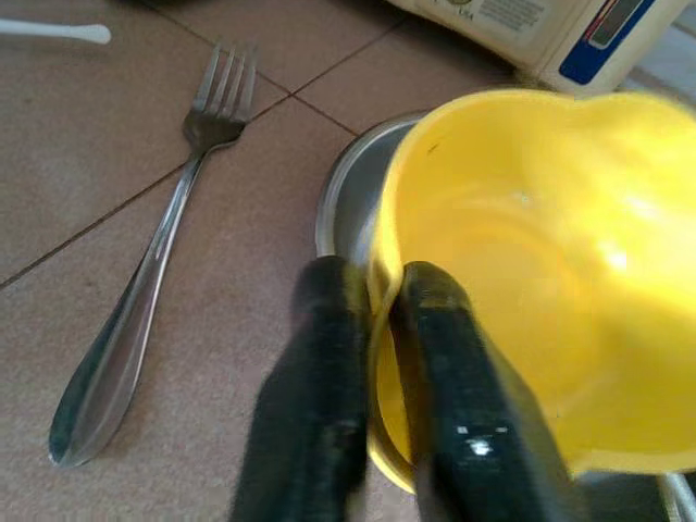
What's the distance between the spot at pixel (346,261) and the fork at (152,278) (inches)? approx. 3.3 inches
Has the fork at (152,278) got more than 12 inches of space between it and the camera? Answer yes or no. no
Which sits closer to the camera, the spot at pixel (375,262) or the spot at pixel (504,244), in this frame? the spot at pixel (375,262)
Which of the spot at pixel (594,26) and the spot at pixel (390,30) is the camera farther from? the spot at pixel (390,30)
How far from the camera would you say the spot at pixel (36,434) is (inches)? approx. 4.4 inches
